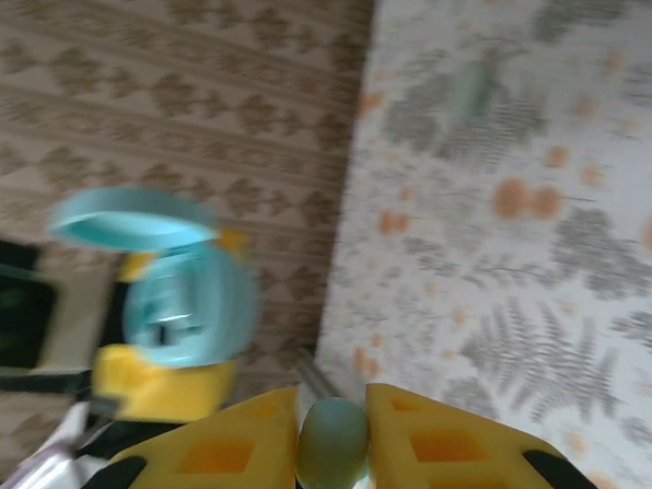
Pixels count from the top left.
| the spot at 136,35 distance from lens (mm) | 634 |
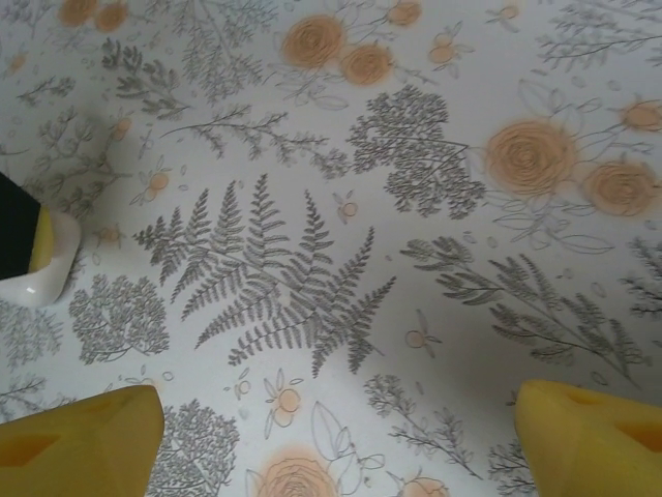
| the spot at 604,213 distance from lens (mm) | 180 |
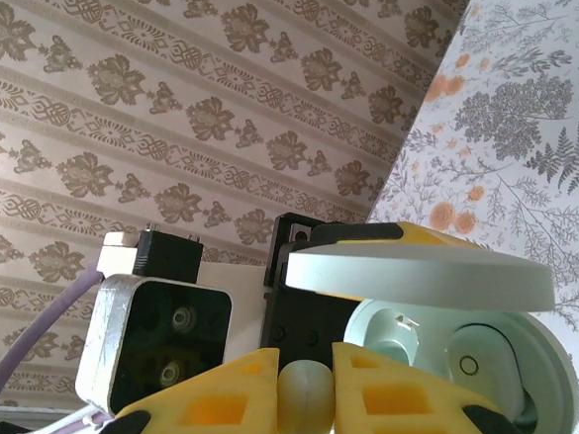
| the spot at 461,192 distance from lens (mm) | 497 |
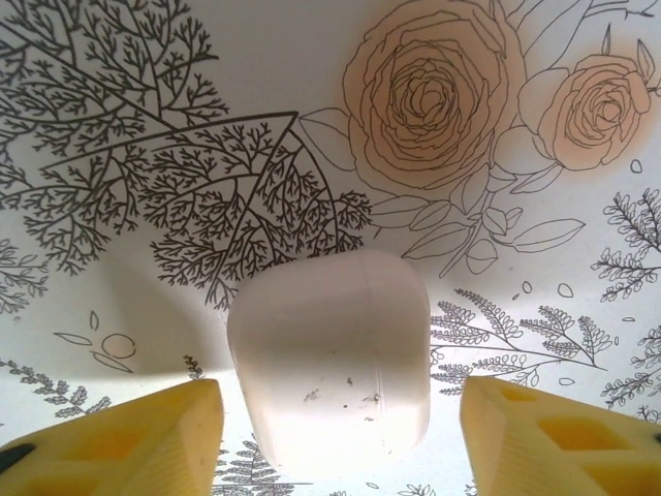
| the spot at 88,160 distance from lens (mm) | 77 |
